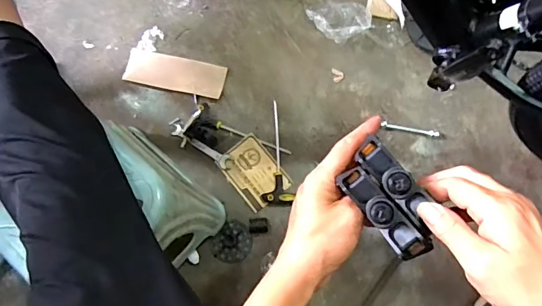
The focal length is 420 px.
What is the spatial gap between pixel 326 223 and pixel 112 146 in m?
0.360

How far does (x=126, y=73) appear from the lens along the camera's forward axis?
2.821 ft

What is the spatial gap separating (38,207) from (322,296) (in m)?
0.494

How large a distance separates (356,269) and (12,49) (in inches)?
25.41

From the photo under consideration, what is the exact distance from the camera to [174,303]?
47.3cm

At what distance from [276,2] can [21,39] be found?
507 millimetres

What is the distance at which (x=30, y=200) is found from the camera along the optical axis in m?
0.480

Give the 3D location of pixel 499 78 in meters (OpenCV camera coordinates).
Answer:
(0.289, -0.094, 0.533)

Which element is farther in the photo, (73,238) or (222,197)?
(222,197)

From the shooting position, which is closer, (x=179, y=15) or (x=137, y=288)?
(x=137, y=288)

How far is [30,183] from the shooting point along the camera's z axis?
494 mm

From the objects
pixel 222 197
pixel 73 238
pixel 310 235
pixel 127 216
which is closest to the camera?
pixel 310 235

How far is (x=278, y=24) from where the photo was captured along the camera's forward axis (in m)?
0.897

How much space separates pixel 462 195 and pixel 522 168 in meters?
0.601

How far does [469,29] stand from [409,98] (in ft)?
1.148

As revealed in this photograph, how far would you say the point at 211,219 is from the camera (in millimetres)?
721

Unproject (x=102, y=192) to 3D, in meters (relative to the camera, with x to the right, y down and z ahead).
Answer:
(-0.201, 0.048, 0.505)

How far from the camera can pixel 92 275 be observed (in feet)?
1.436

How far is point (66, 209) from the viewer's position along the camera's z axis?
1.550 feet

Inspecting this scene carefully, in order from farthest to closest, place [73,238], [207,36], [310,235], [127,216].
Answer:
[207,36], [127,216], [73,238], [310,235]

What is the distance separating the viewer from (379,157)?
0.370 m

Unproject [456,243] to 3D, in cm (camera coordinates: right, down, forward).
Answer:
(14.0, 6.8, 31.9)

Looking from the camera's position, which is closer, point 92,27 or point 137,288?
point 137,288
